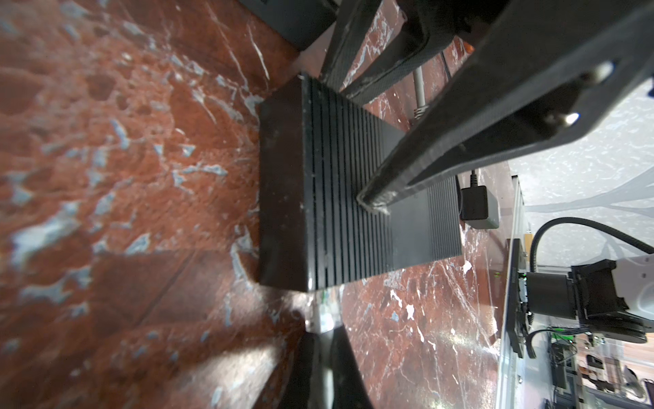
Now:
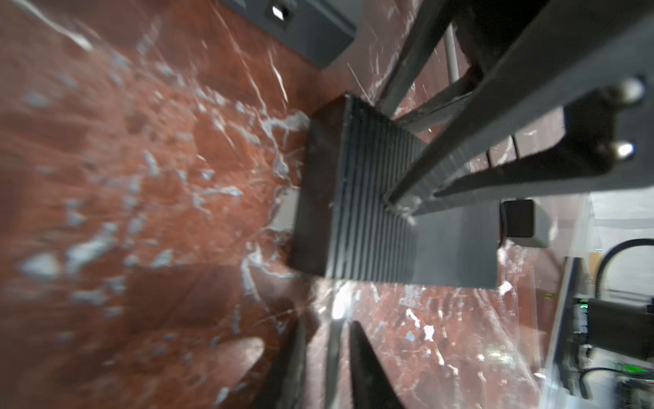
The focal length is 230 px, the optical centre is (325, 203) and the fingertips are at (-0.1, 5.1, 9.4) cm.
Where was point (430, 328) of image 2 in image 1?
[411, 307]
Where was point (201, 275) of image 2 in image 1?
[185, 263]
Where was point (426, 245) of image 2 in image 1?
[401, 229]
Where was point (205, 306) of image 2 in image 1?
[192, 297]
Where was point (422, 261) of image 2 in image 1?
[399, 245]
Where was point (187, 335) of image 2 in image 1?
[173, 331]
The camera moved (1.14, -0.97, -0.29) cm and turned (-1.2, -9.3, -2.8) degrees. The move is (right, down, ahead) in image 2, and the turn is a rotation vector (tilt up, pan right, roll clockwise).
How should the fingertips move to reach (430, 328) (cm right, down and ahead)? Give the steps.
In image 1: (411, 307)
Lens distortion: small
With the camera's turn undone = (411, 307) rotated by (1.2, 9.3, 2.8) degrees = (450, 314)
Parallax in x = 450 − 430 = 20 px
Pixels from centre = 450 − 325 = 125 px
Depth = (focal length × move right − pixels from centre × move ahead) / parallax = (230 × 1.14 − 125 × (-0.29)) / 20 = (262.2 − (-36.25)) / 20 = 298.45 / 20 = 14.9 cm
Right of the camera ≈ 6.8 cm
Down from the camera ≈ 7.6 cm
Offset = (right, down, depth) − fingertips = (6.8, 7.6, 14.9) − (-0.1, 5.1, 9.4) = (6.9, 2.5, 5.5) cm
Between the fingers? no
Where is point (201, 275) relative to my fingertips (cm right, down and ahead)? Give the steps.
In image 1: (185, 263)
Lens distortion: small
With the camera's turn undone = (185, 263) rotated by (1.2, 9.3, 2.8) degrees = (230, 248)
Parallax in x = 230 − 201 = 29 px
Pixels from centre = 230 − 325 = -95 px
Depth = (focal length × move right − pixels from centre × move ahead) / parallax = (230 × 1.14 − (-95) × (-0.29)) / 29 = (262.2 − 27.55) / 29 = 234.65 / 29 = 8.1 cm
Right of the camera = (x − centre x) × depth / focal length = (201 − 325) × 8.1 / 230 = -4.4 cm
Down from the camera = (y − centre y) × depth / focal length = (275 − 203) × 8.1 / 230 = 2.5 cm
Offset = (right, down, depth) − fingertips = (-4.4, 2.5, 8.1) − (-0.1, 5.1, 9.4) = (-4.3, -2.6, -1.3) cm
Between the fingers? no
